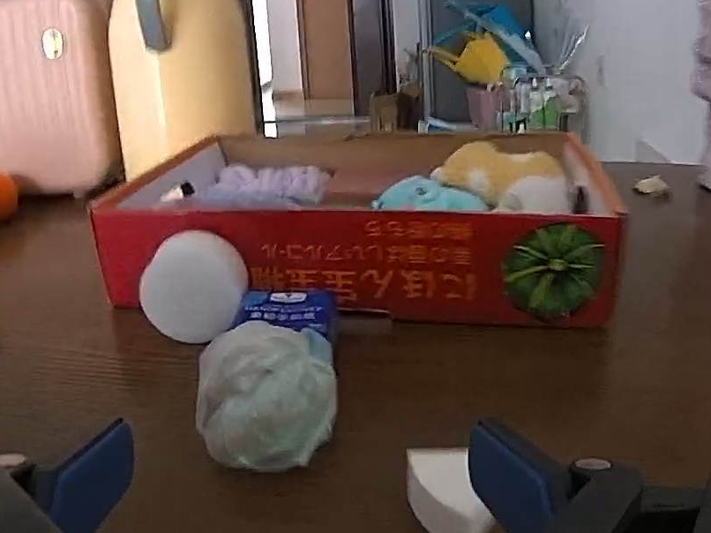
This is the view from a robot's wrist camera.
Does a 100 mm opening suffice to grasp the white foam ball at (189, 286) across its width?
yes
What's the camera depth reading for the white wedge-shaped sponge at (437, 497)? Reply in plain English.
About 226 mm from the camera.
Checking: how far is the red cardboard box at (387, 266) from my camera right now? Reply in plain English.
That's 374 mm.
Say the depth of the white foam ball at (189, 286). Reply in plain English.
366 mm.
